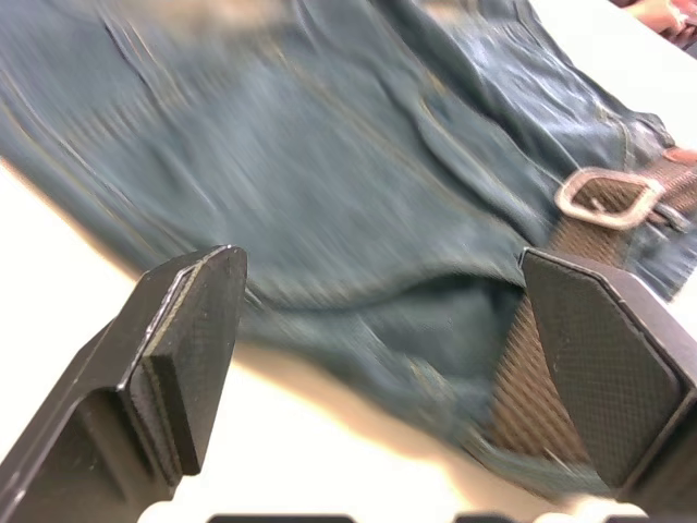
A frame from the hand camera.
* **measured depth of the surface at <643, 440>:** 2.5 inches.
* **the surface at <273, 38> depth from viewpoint:** 11.5 inches.
* **nearer item, the surface at <469, 268> vs the surface at <501, 102>:** The surface at <469, 268>.
* **Distance (the surface at <429, 348>, the surface at <469, 268>):** 2.1 inches.
* **range to the surface at <639, 292>:** 2.8 inches.
